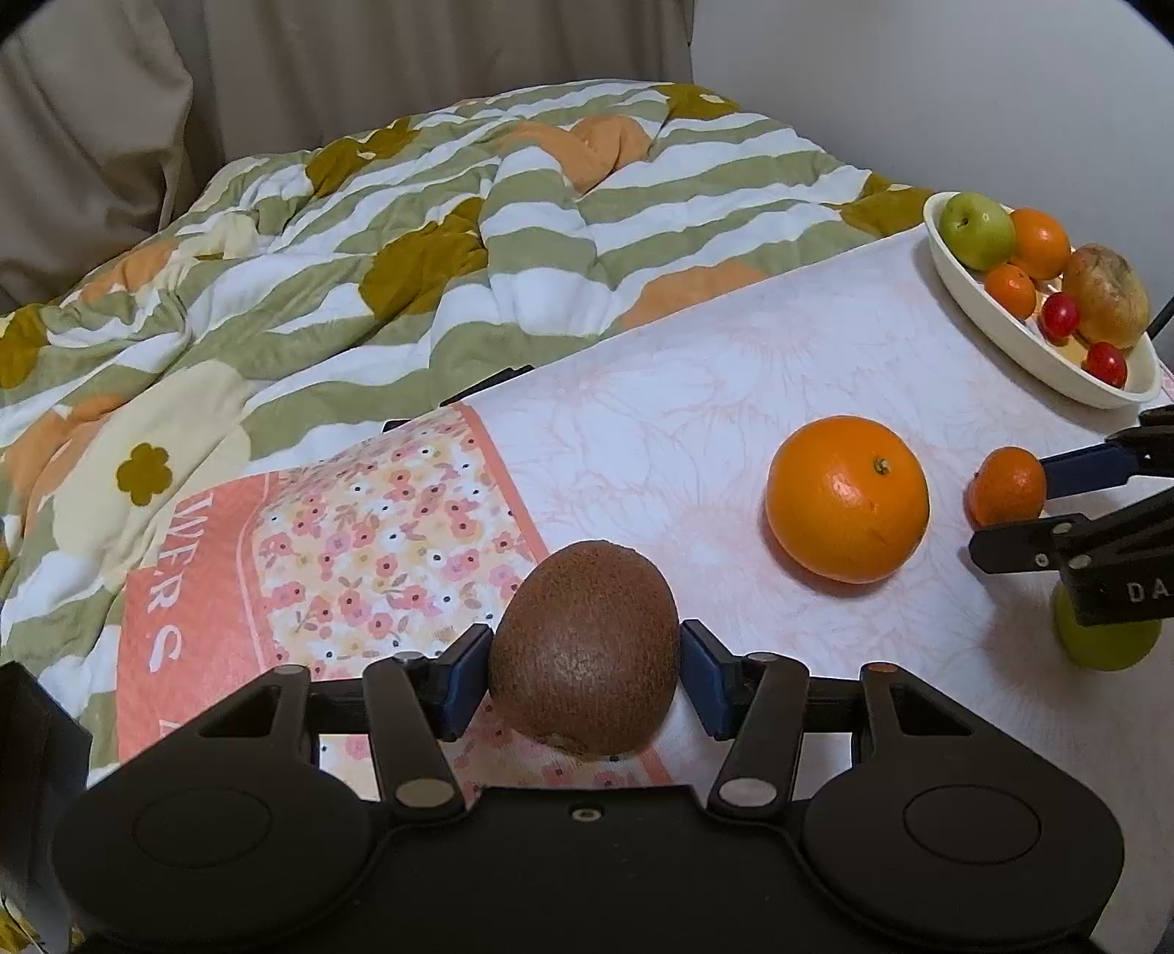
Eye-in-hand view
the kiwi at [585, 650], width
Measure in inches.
About 1.9 in across.
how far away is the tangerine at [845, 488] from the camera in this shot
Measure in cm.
Somewhere near 15.3 cm.
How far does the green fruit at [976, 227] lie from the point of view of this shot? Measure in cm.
That's 24.0 cm.
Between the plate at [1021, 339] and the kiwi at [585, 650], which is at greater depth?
It would be the plate.
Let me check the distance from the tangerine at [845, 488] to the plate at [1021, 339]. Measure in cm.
It comes to 17.6 cm.
